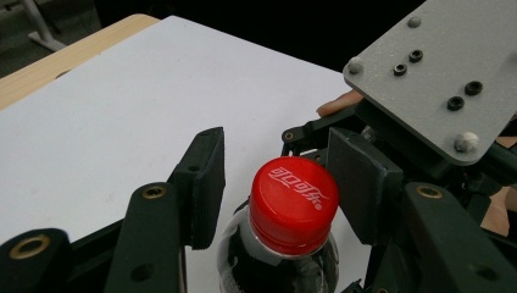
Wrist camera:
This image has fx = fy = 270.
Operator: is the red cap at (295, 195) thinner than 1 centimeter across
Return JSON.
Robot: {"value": false}
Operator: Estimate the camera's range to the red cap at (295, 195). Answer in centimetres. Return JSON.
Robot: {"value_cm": 9}
